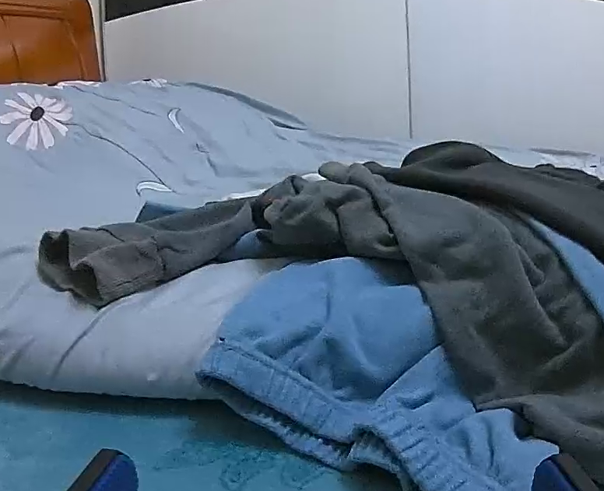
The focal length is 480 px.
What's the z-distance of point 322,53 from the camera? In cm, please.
142.0 cm.
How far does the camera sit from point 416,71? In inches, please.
55.8 in.
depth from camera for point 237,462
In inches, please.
9.3 in.
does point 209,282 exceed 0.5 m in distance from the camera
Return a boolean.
False
